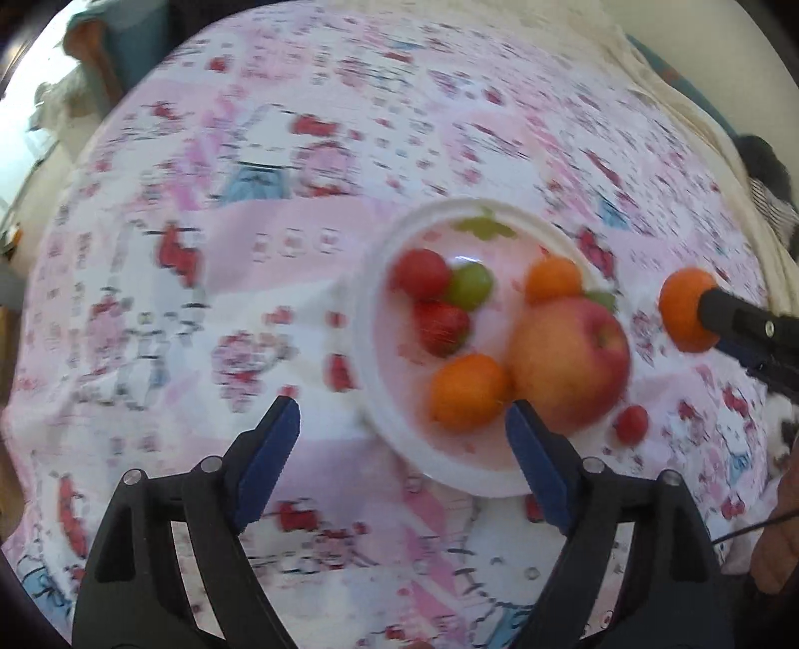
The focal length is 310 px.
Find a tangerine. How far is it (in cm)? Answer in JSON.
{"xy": [470, 391], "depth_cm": 14.7}
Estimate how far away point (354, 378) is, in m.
0.148
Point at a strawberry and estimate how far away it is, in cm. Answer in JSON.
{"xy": [442, 325], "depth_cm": 16.8}
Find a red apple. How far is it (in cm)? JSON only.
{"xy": [570, 350], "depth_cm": 13.3}
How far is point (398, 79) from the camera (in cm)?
26.9
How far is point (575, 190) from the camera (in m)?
0.237
